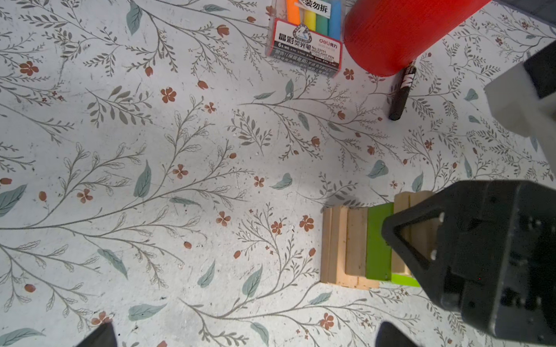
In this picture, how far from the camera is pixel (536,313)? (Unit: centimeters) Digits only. 13.1
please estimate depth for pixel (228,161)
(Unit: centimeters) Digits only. 27.8
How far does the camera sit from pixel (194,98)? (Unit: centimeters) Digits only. 28.2
